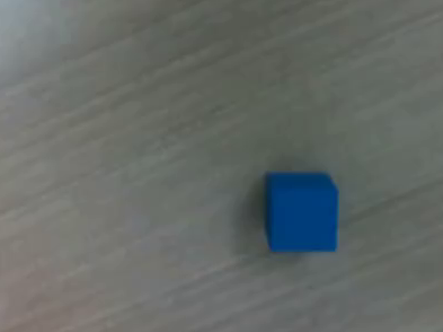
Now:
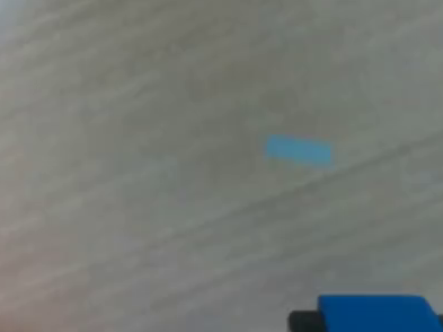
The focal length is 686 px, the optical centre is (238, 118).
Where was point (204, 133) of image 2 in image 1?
[225, 193]
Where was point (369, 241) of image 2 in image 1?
[364, 278]
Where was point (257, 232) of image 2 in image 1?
[271, 273]
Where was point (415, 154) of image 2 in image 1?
[400, 205]
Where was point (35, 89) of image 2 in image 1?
[86, 161]
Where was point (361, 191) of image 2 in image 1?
[356, 237]
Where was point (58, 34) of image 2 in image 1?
[105, 116]
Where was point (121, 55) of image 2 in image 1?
[156, 131]
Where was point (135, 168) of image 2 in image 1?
[169, 223]
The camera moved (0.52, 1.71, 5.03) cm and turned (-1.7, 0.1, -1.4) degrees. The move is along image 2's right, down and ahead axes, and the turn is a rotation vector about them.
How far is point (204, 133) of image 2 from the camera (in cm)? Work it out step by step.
Match in image 1: (225, 193)
Lens distortion: small
Without the rotation = (225, 193) rotated by (1.7, -0.1, 1.4) degrees = (222, 172)
Parallax in y = 172 - 133 = 39 px
Pixels from centre = 172 - 118 = 54 px
Depth = (focal length * move down - pixels from centre * move ahead) / parallax = (686 * 1.71 - 54 * 5.03) / 39 = (1173.06 - 271.62) / 39 = 901.44 / 39 = 23.1 cm
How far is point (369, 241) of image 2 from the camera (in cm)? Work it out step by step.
Match in image 1: (364, 278)
Lens distortion: small
Without the rotation = (364, 278) rotated by (1.7, -0.1, 1.4) degrees = (358, 260)
Parallax in y = 260 - 241 = 19 px
Pixels from centre = 260 - 118 = 142 px
Depth = (focal length * move down - pixels from centre * move ahead) / parallax = (686 * 1.71 - 142 * 5.03) / 19 = (1173.06 - 714.26) / 19 = 458.8 / 19 = 24.1 cm
